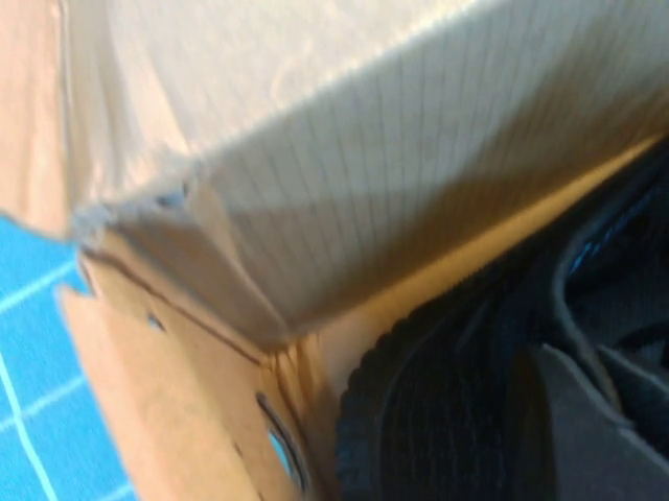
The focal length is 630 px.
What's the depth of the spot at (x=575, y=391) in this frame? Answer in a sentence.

It's roughly 0.091 meters from the lens.

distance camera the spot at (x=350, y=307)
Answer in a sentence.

It's 0.210 meters away.

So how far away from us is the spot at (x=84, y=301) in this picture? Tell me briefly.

Approximately 0.085 meters.

